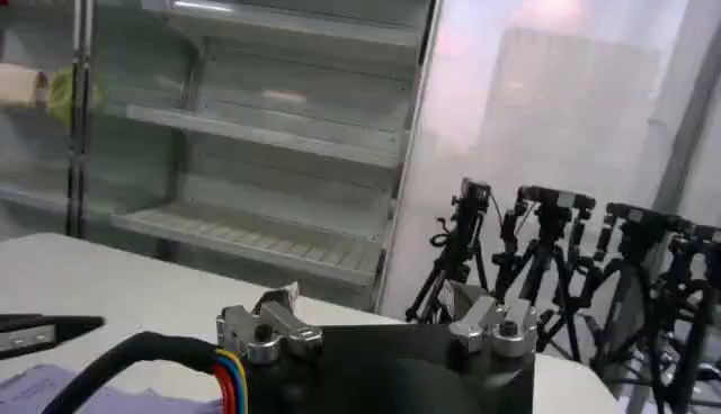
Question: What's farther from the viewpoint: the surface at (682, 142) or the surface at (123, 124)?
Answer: That would be the surface at (682, 142).

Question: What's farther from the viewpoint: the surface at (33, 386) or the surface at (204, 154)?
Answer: That would be the surface at (204, 154).

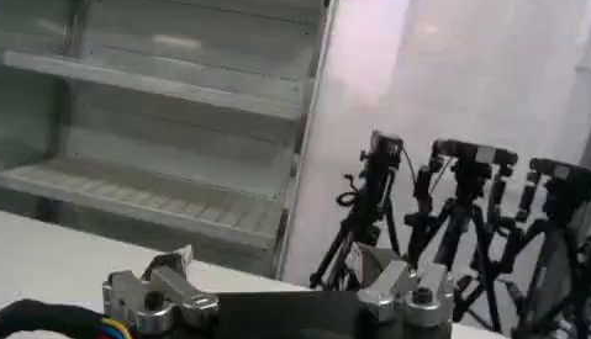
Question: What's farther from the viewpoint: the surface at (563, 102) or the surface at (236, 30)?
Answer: That would be the surface at (563, 102).

